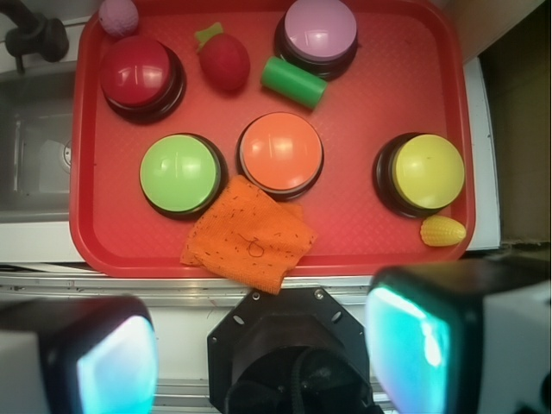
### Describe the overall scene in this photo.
A red tray seen from above holds five round push buttons in different colours, along with an orange cloth, a green cylinder and a few toy food items. Part of a sink is visible on the left, and the gripper's dark fingers with glowing bluish pads show at the bottom.

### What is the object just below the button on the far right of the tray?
A yellow toy corn cob

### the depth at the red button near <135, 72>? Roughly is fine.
262 millimeters

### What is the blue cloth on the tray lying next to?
The cloth is orange, not blue, and it lies next to the green and orange buttons.

